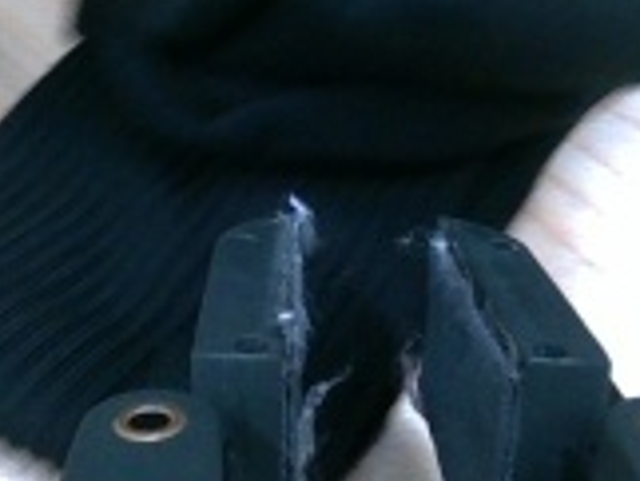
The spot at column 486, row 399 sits 0.079 m from the camera.
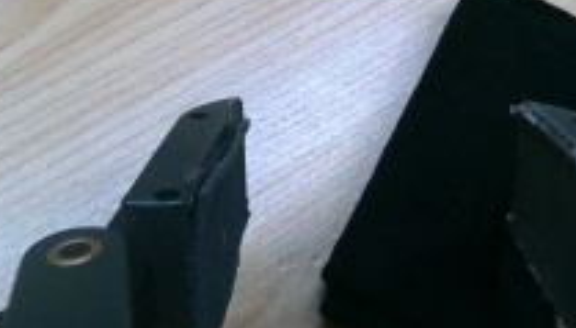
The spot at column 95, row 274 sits 0.065 m from the camera.
